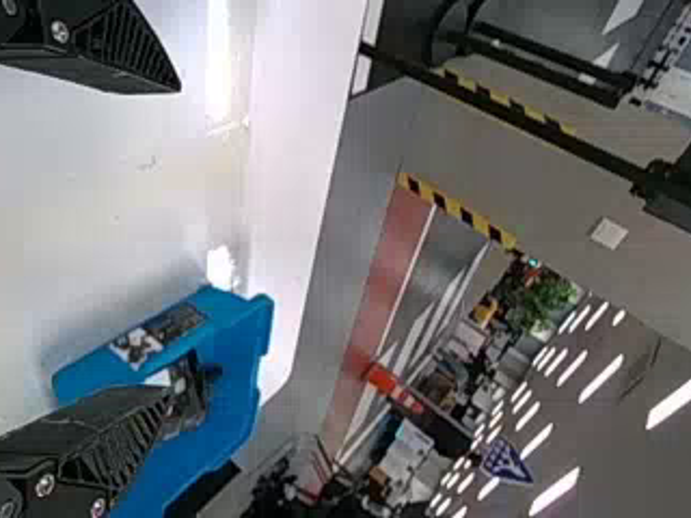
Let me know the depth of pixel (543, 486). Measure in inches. 231.8 in
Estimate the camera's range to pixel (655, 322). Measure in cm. 230.9 cm
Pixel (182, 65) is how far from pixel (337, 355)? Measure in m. 3.794 m
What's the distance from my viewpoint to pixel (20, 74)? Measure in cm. 26.7 cm
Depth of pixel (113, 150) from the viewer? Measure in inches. 13.5 in
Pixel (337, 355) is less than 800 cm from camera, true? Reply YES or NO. YES
